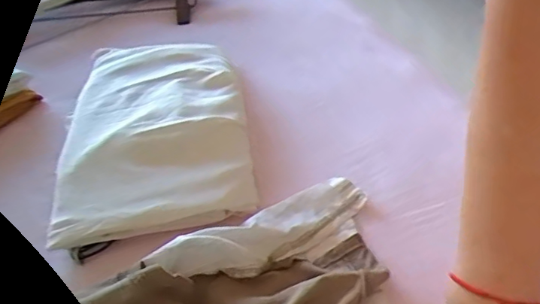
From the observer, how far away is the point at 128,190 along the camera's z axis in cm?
45.1

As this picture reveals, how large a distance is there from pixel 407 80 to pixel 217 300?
0.336 m

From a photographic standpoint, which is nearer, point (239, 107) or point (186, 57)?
point (239, 107)

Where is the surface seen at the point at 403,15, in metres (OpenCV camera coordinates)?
(0.413, -0.422, 1.685)

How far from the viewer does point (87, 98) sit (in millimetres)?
564

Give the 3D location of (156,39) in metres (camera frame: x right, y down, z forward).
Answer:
(-0.136, -0.134, 0.649)

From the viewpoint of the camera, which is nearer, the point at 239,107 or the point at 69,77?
the point at 239,107

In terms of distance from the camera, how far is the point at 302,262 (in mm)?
404

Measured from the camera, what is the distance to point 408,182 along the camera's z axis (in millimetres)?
460

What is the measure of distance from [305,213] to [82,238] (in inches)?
7.00

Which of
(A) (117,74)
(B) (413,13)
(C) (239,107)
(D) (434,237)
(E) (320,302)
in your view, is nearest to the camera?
(E) (320,302)

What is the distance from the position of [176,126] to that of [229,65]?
13.5 centimetres

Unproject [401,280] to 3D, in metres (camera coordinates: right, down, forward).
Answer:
(0.094, 0.092, 0.389)

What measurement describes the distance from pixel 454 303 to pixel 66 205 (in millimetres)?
306

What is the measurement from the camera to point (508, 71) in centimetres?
29.1

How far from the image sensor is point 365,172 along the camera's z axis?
1.564ft

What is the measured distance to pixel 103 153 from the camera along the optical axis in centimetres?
48.2

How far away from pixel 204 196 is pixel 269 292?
98 millimetres

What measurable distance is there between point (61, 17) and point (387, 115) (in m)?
0.475

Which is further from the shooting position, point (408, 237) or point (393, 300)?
point (408, 237)

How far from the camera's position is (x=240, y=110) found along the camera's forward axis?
0.519 m

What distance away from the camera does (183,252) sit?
0.399m

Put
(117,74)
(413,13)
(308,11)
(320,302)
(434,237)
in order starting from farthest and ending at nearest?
(413,13) → (308,11) → (117,74) → (434,237) → (320,302)
